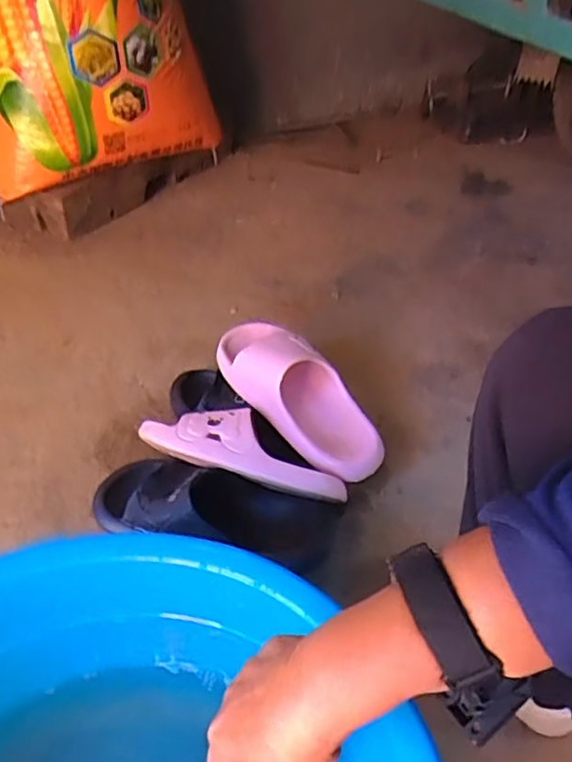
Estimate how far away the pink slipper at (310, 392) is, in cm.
73.2
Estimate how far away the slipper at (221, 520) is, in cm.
68.9
